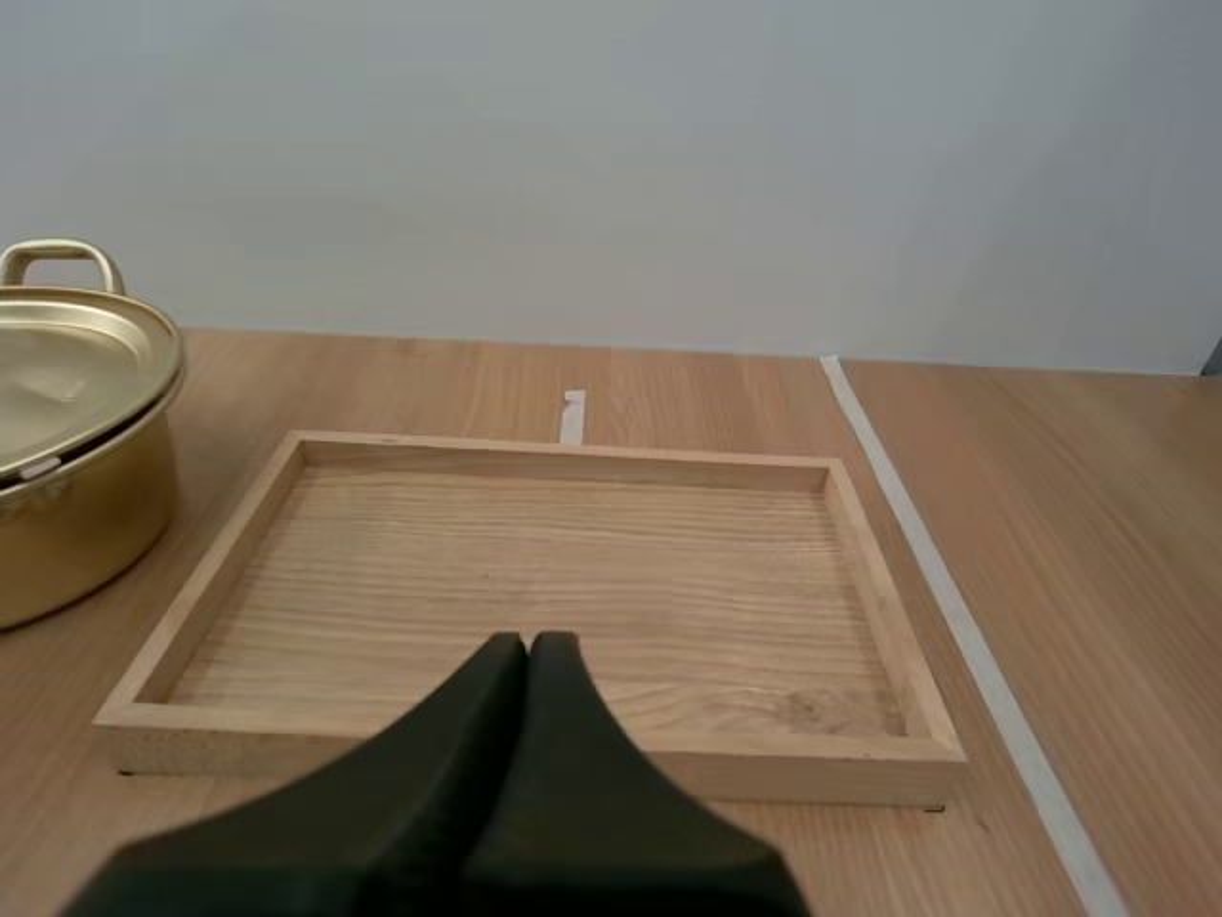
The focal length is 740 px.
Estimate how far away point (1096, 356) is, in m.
0.486
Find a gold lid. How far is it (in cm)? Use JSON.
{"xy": [90, 358], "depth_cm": 30.1}
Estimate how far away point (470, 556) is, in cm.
30.5
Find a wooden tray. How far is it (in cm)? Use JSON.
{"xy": [722, 587], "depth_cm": 29.8}
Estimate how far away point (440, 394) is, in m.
0.425
